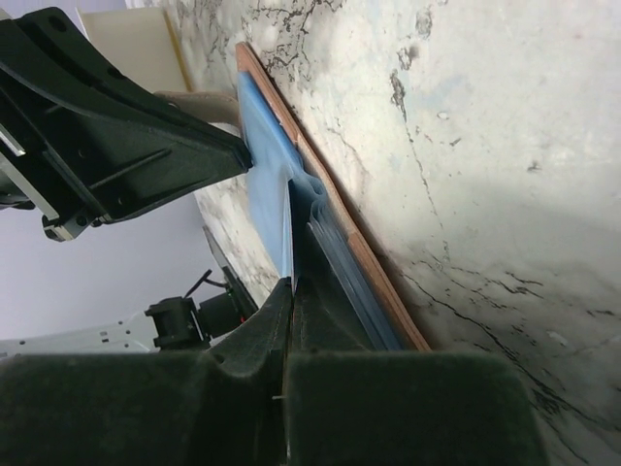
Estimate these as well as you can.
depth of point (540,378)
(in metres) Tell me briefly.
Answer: Measured from the camera, point (540,378) is 0.076 metres away.
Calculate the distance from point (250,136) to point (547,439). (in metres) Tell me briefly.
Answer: The distance of point (250,136) from point (547,439) is about 0.157 metres.
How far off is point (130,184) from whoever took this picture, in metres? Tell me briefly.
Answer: Point (130,184) sits 0.204 metres from the camera.
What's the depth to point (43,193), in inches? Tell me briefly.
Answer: The distance from the camera to point (43,193) is 7.4 inches.
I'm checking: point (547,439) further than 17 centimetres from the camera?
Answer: No
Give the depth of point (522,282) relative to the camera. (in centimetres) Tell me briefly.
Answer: The camera is separated from point (522,282) by 7.1 centimetres.
